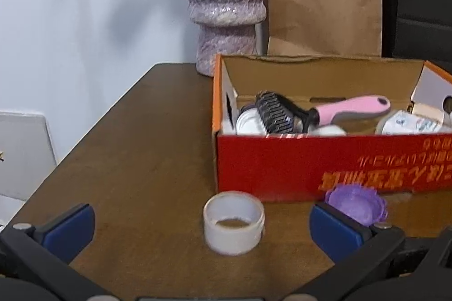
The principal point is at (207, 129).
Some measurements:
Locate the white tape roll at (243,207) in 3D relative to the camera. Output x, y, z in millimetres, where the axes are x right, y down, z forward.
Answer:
[32, 67, 260]
